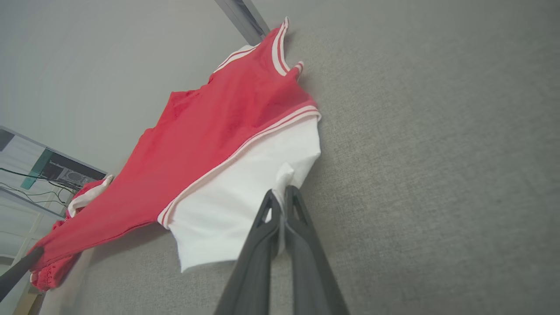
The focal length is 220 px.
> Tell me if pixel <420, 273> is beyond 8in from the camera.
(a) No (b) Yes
a
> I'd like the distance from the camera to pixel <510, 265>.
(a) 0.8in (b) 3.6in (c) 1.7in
b
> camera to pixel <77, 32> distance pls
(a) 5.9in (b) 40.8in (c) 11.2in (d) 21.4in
d
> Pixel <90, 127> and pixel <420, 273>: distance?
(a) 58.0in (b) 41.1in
b
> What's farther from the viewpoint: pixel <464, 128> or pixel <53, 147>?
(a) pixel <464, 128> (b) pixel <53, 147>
b
